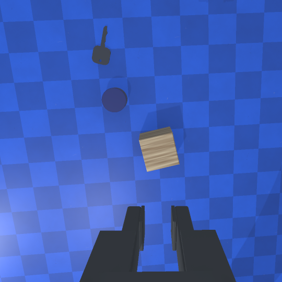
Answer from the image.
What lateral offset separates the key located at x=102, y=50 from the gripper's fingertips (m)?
0.085 m left
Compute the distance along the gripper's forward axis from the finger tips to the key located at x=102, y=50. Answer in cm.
24.9 cm
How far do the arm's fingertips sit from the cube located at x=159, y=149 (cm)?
20.8 cm
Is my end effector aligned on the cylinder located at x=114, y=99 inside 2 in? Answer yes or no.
No
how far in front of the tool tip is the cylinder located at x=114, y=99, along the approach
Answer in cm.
23.0 cm
